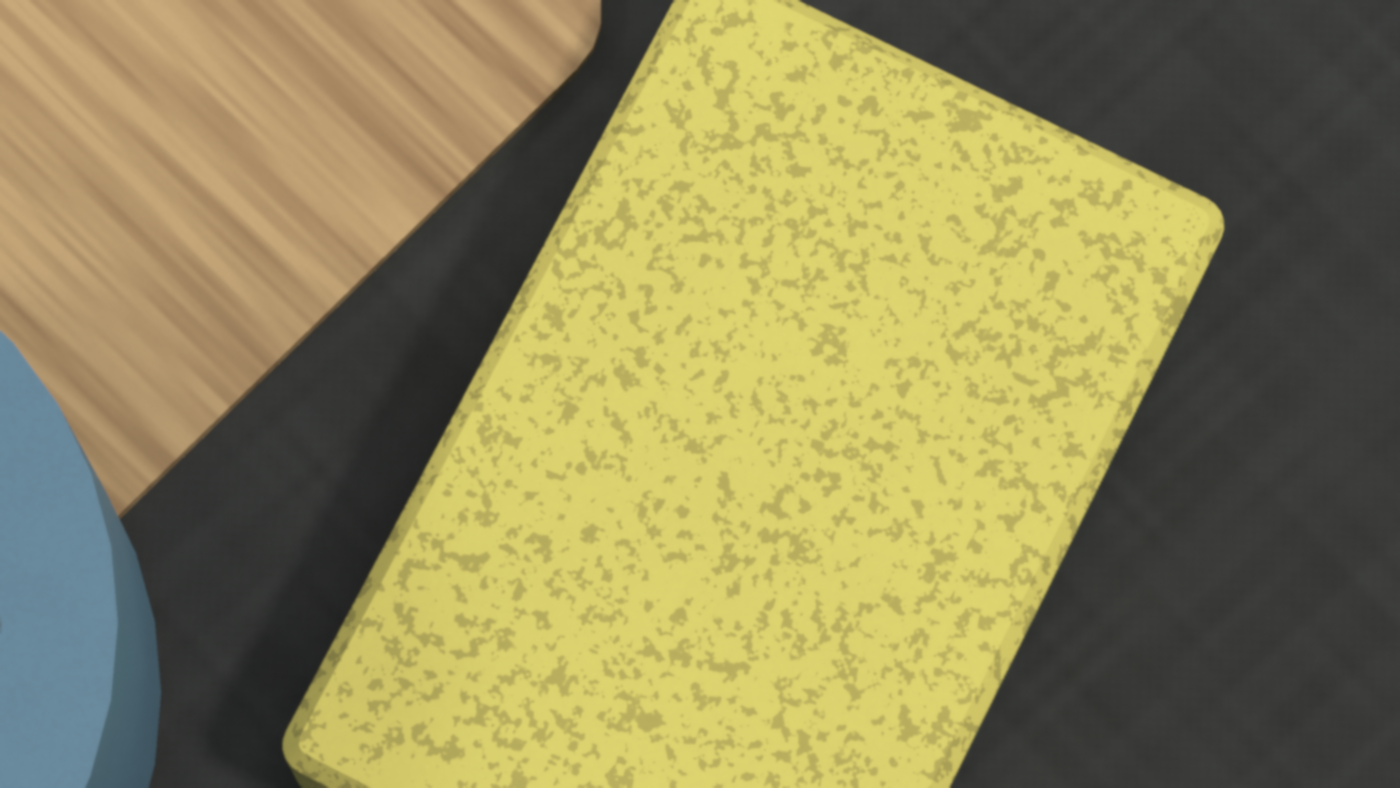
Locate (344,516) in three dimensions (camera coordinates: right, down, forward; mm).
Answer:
(-44, 15, 575)

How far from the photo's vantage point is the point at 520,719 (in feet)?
1.777

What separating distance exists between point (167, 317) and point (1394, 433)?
0.155 m

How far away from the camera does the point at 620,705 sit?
1.779 ft

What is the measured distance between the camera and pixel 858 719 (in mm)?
542

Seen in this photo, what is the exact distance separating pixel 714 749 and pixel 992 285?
2.58 inches

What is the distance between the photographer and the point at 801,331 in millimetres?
553

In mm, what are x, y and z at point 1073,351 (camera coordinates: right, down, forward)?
(45, -5, 553)

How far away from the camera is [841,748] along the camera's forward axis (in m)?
0.541

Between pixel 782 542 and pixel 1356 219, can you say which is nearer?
pixel 782 542

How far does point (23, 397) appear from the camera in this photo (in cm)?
52.7

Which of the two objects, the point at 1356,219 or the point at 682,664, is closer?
the point at 682,664

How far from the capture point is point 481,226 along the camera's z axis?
0.584m

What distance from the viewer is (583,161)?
0.586m

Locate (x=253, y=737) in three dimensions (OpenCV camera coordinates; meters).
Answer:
(-0.055, 0.042, 0.569)

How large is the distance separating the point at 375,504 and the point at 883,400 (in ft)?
0.225

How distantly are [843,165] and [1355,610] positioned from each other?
0.086 m

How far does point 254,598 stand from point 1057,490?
102 millimetres

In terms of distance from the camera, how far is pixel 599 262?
1.819 ft
